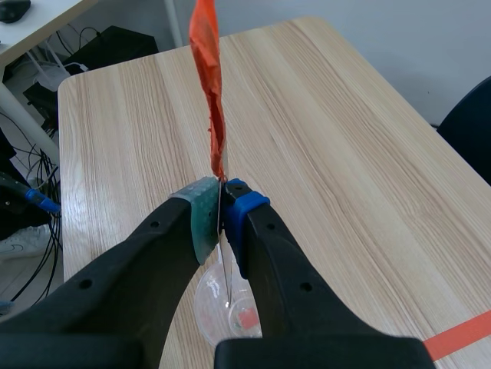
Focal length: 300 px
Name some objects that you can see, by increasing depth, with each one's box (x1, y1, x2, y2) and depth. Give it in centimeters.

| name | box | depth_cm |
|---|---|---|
| red tape strip | [423, 311, 491, 361] | 32.8 |
| black chair | [437, 77, 491, 185] | 50.5 |
| white desk | [0, 0, 97, 164] | 72.7 |
| white shoe | [0, 224, 51, 261] | 111.2 |

